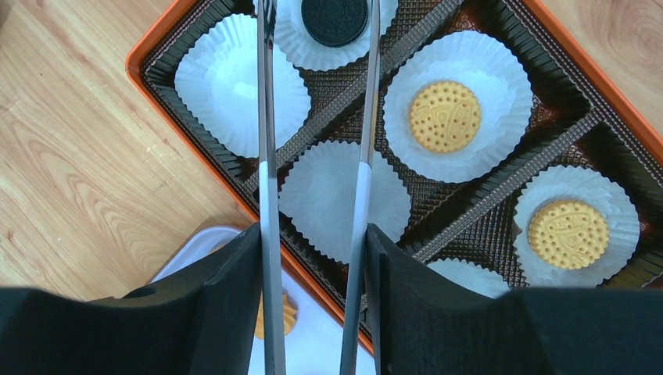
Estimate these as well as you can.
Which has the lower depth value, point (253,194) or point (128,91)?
point (253,194)
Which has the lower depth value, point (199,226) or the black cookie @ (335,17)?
black cookie @ (335,17)
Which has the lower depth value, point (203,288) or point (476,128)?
point (203,288)
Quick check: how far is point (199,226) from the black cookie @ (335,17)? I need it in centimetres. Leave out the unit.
18.7
